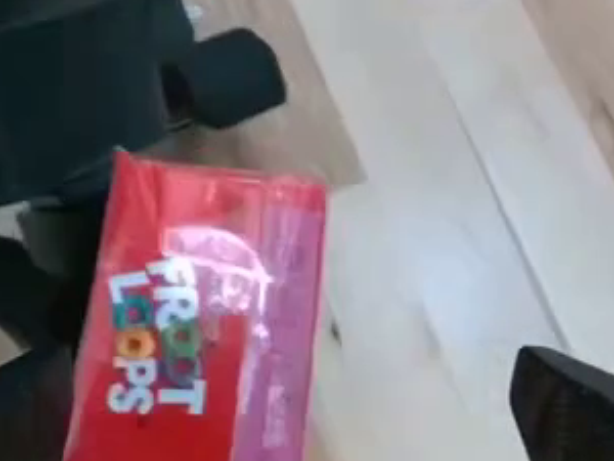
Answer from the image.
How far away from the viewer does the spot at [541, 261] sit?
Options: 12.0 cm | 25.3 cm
25.3 cm
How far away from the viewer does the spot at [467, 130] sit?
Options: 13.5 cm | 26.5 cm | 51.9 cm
26.5 cm
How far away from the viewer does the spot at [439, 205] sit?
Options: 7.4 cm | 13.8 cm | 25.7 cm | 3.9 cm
25.7 cm
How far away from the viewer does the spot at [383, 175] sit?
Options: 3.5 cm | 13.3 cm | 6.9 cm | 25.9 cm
25.9 cm
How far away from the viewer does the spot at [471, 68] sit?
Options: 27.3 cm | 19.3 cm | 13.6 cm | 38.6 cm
27.3 cm
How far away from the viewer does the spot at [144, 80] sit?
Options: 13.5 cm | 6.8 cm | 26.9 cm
13.5 cm
